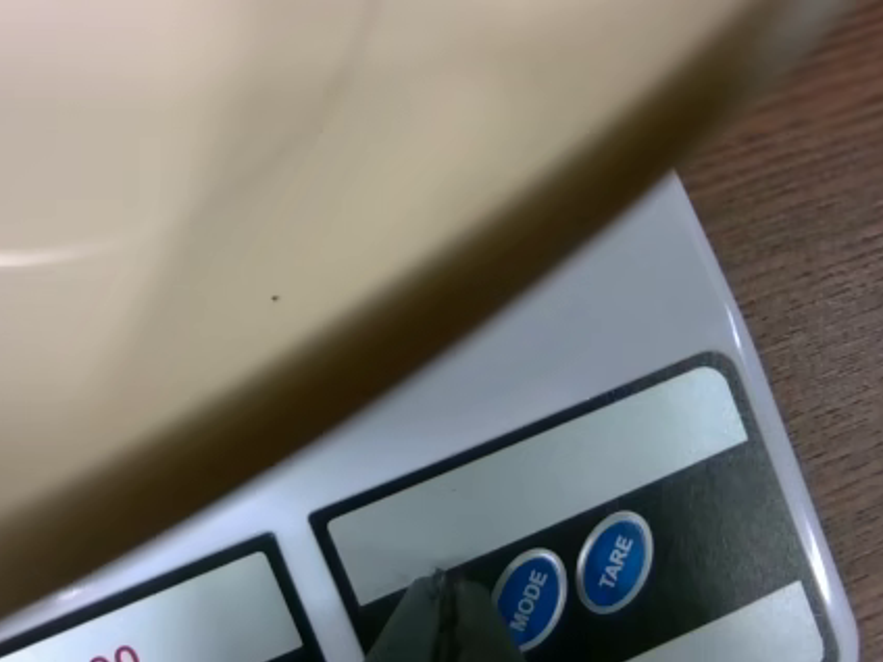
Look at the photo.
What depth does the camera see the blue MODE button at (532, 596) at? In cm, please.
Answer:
about 10.0 centimetres
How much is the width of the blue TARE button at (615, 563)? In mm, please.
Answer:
about 11 millimetres
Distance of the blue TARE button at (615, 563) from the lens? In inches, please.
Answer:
about 4.0 inches
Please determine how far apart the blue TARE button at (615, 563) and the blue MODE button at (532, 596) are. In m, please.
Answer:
about 0.014 metres
